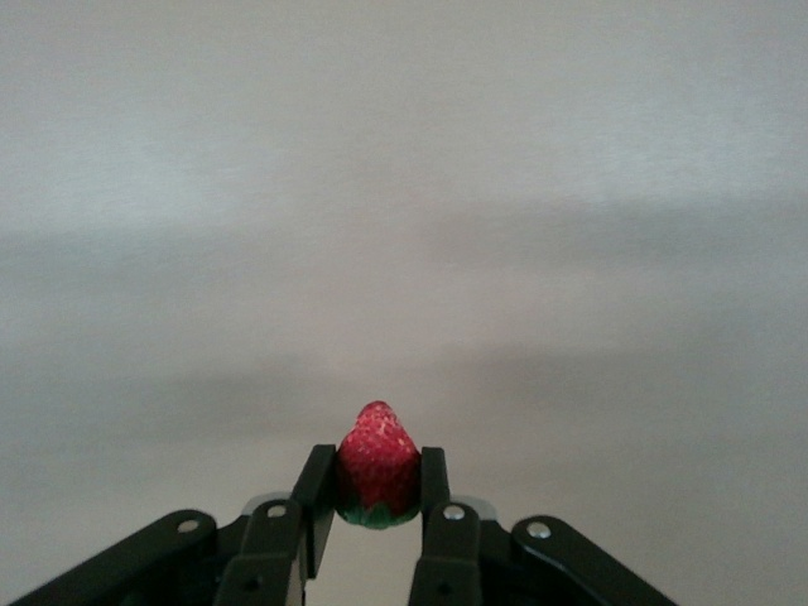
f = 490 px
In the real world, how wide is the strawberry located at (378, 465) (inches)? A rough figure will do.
Approx. 1 inch.
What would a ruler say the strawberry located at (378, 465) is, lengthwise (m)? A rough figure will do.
Approx. 0.04 meters.
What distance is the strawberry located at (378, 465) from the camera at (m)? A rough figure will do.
Approx. 0.14 meters.
